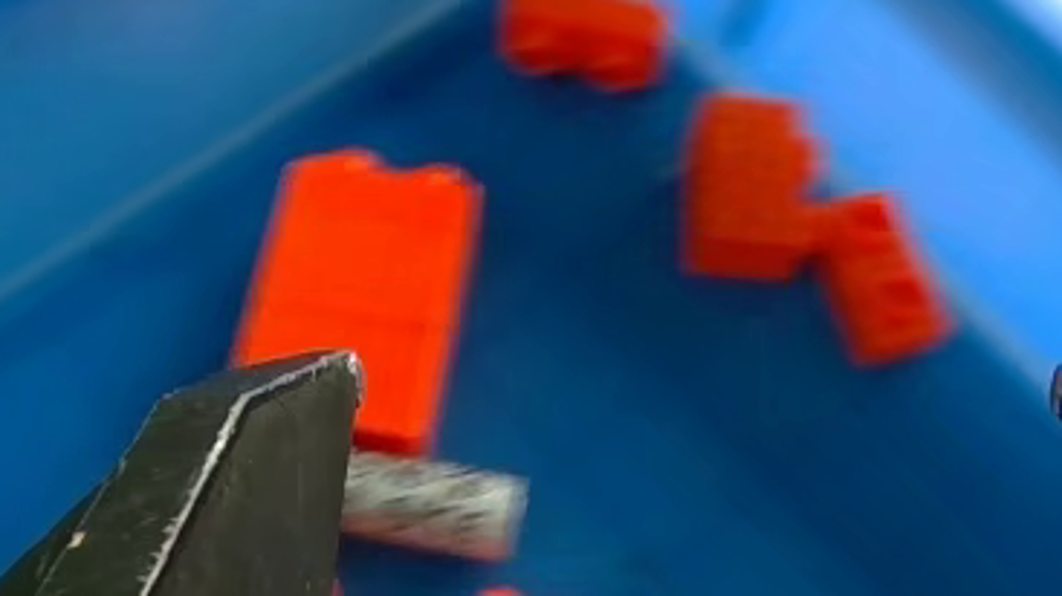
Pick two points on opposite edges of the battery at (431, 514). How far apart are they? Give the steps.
Actual size ≈ 1.4 cm
Edge pixels: (425, 549), (442, 461)
Size in the image = √((442 − 425)² + (549 − 461)²) = 90 px
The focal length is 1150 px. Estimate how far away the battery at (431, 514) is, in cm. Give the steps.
Depth = focal length × actual size / size in the image = 1150 × 1.4 / 90 = 17.9 cm
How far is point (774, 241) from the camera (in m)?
0.205
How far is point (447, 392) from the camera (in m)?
0.198
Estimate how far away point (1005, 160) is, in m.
0.190
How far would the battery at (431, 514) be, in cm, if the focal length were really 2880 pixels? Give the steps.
Depth = focal length × actual size / size in the image = 2880 × 1.4 / 90 = 44.8 cm
